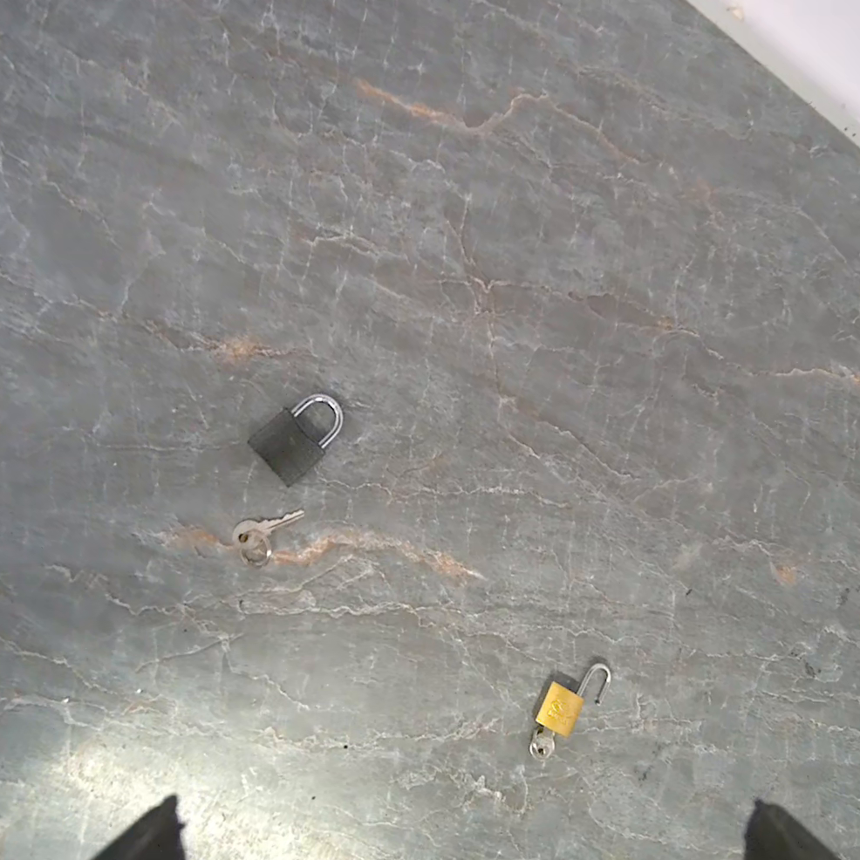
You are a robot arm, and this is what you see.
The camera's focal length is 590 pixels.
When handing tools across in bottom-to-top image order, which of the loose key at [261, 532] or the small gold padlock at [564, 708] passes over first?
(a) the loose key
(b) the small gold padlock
(b)
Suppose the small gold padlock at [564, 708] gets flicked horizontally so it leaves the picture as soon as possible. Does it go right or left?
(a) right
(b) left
(a)
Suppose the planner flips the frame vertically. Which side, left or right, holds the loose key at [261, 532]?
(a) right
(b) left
(b)
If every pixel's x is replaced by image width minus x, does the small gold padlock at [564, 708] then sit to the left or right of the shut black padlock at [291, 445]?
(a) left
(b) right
(a)
